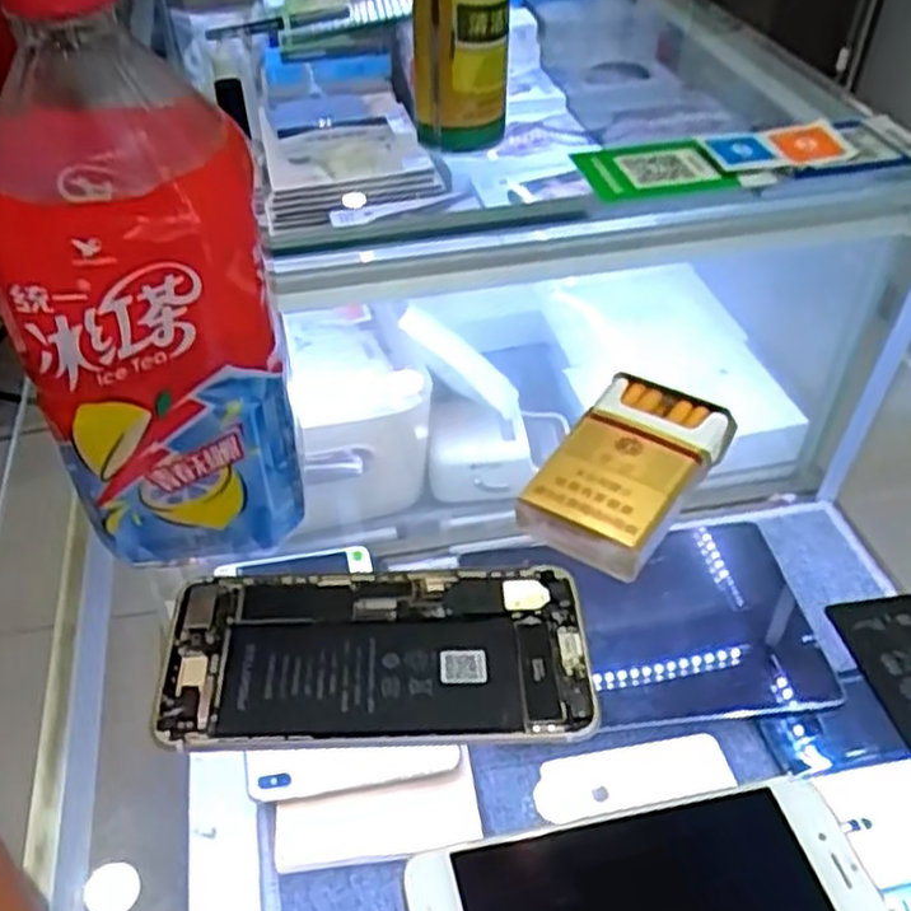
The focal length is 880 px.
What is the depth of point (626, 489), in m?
0.358
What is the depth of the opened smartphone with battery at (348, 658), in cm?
32.9
